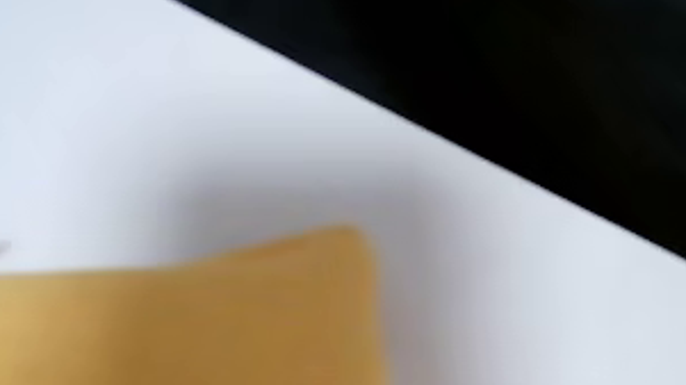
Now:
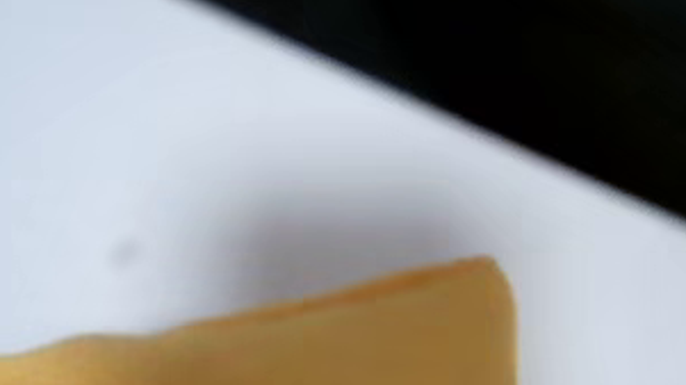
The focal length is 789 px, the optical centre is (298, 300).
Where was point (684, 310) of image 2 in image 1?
[661, 305]
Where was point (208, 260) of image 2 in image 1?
[103, 232]
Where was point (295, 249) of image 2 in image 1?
[209, 221]
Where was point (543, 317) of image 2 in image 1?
[499, 310]
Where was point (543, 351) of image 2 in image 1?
[497, 350]
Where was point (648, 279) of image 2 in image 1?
[621, 267]
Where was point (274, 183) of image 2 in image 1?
[188, 141]
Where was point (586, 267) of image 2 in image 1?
[551, 252]
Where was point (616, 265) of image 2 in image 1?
[585, 250]
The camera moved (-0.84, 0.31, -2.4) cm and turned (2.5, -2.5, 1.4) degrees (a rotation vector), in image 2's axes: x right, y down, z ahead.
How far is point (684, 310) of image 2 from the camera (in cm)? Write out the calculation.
Match in image 1: (661, 305)
Lens distortion: small
Without the rotation = (661, 305) rotated by (-2.5, 2.5, -1.4) degrees = (704, 330)
Shift in x = 704 - 684 = 20 px
Pixels from centre = 704 - 298 = 406 px
Depth = (focal length * move right - pixels from centre * move ahead) / shift = (789 * (-0.84) - 406 * (-2.4)) / 20 = (-662.76 - (-974.4)) / 20 = 311.64 / 20 = 15.6 cm
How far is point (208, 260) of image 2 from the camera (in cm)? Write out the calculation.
Match in image 1: (103, 232)
Lens distortion: small
Without the rotation = (103, 232) rotated by (-2.5, 2.5, -1.4) degrees = (138, 271)
Shift in x = 138 - 208 = -70 px
Pixels from centre = 138 - 298 = -160 px
Depth = (focal length * move right - pixels from centre * move ahead) / shift = (789 * (-0.84) - (-160) * (-2.4)) / (-70) = (-662.76 - 384) / (-70) = -1046.76 / (-70) = 15.0 cm
